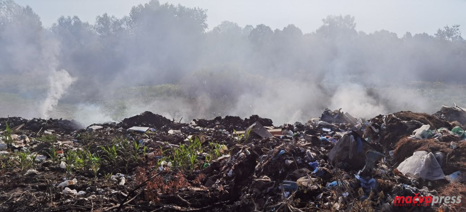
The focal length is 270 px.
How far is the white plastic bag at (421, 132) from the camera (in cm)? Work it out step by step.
Edges: (413, 132), (430, 132)
Real size ~ 31.1 cm
Size in pixels = 430 - 413 = 17 px
Distance from the camera = focal length * real size / size in pixels = 270 * 31.1 / 17 = 493.9 cm
